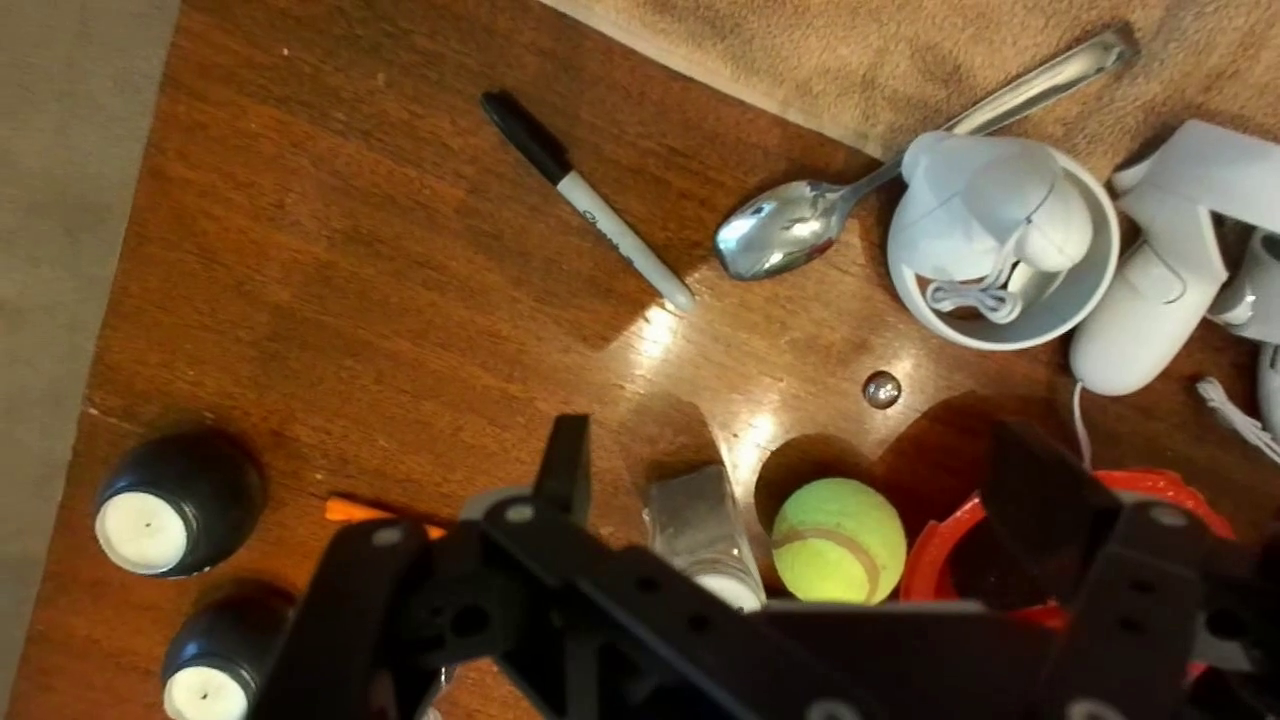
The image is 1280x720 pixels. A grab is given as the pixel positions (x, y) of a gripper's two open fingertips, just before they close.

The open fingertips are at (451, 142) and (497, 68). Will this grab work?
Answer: No

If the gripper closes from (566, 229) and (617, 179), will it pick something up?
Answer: Yes

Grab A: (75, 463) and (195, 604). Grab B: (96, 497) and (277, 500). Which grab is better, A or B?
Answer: B

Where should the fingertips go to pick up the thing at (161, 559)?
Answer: [[121, 428], [249, 567]]

